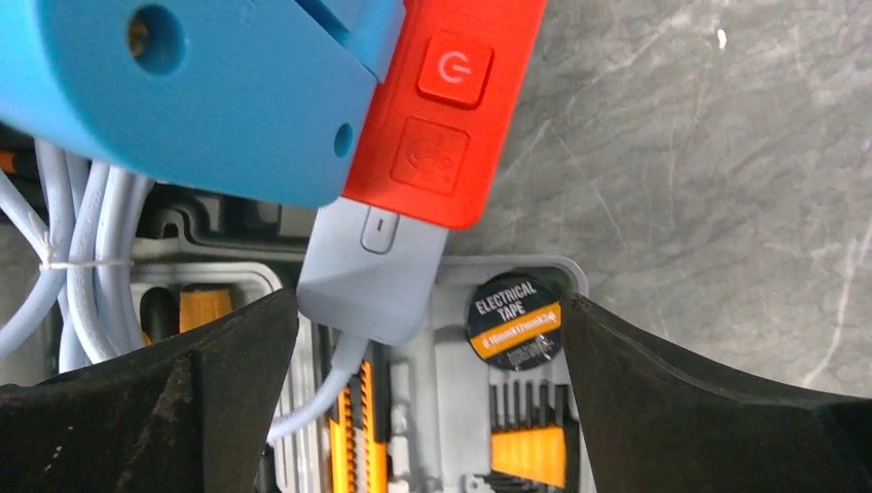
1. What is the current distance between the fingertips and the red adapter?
7.4cm
